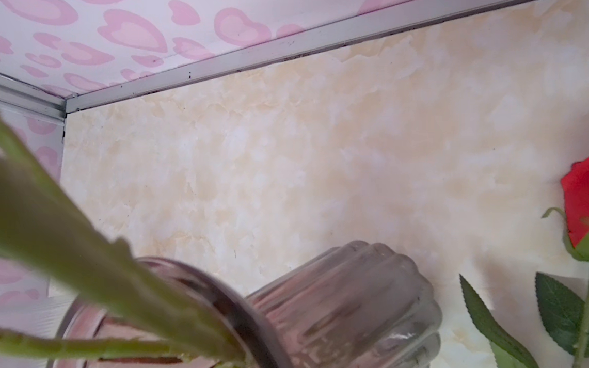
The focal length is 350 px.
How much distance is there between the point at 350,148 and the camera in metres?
0.302

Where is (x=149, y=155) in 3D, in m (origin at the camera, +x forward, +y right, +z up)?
(0.434, -0.180, 0.032)

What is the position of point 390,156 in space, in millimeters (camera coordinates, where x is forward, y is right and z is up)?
(283, 78, 20)

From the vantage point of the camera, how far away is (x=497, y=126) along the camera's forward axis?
0.249 meters

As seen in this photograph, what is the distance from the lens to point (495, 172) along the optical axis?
245 millimetres

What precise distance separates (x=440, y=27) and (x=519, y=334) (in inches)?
8.58

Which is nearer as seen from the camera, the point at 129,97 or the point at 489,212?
the point at 489,212

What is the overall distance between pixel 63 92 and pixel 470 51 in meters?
0.594

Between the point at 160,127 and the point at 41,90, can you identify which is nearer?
the point at 160,127

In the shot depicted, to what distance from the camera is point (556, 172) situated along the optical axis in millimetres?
227

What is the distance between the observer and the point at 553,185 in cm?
22.7

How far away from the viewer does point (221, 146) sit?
1.235 ft

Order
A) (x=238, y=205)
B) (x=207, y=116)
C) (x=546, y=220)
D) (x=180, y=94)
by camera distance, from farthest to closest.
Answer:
(x=180, y=94), (x=207, y=116), (x=238, y=205), (x=546, y=220)

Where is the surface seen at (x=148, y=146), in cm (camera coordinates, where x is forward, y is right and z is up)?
(43.6, -18.2, 4.2)

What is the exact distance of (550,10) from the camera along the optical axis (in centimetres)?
24.5

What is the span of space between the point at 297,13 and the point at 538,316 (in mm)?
305

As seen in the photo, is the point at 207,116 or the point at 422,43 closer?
the point at 422,43

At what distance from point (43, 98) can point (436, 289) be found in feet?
2.071

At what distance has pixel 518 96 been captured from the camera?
24.6 cm

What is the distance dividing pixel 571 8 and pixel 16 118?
2.306 feet

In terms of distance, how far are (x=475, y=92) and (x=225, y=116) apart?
0.240 m

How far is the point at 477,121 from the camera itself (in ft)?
0.841

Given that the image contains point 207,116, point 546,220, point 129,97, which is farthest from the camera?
point 129,97
